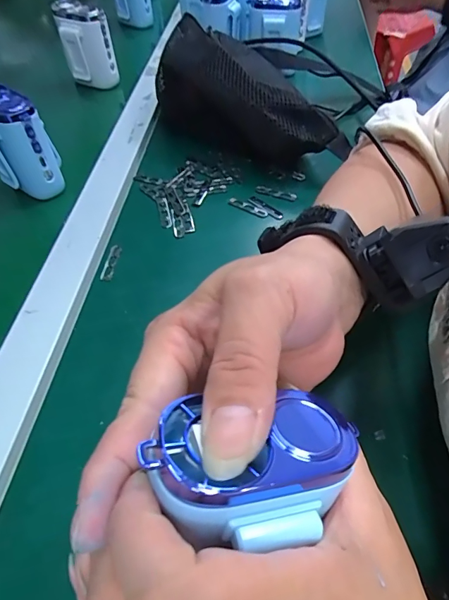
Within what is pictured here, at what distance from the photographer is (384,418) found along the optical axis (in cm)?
25.0

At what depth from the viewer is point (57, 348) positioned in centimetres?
30.3

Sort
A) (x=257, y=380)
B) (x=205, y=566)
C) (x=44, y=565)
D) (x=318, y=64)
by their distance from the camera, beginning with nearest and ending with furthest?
(x=205, y=566), (x=257, y=380), (x=44, y=565), (x=318, y=64)

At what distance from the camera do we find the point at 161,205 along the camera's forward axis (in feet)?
1.376

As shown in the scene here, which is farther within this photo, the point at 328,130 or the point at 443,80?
the point at 443,80

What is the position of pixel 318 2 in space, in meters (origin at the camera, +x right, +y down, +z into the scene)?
(0.150, -0.453, 0.684)

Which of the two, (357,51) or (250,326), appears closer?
(250,326)

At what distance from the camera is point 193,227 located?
0.397 m

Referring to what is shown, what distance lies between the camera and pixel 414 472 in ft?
0.743

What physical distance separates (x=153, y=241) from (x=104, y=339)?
11.6 cm

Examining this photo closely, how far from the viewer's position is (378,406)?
0.255m

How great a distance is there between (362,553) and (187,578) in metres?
0.062

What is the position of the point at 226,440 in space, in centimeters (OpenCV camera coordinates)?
(0.1, 3.9, 10.5)

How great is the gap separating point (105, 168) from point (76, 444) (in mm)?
314

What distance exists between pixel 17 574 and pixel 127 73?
2.638 feet

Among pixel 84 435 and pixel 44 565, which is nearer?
pixel 44 565

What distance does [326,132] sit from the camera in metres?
0.418

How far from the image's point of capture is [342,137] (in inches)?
16.60

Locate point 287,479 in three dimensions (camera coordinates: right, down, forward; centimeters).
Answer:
(1.9, 5.4, 11.1)

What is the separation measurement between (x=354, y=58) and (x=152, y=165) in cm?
70.8

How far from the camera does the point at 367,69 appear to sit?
37.64 inches

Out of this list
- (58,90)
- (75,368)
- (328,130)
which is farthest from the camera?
(58,90)

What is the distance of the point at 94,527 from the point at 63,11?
0.636 meters
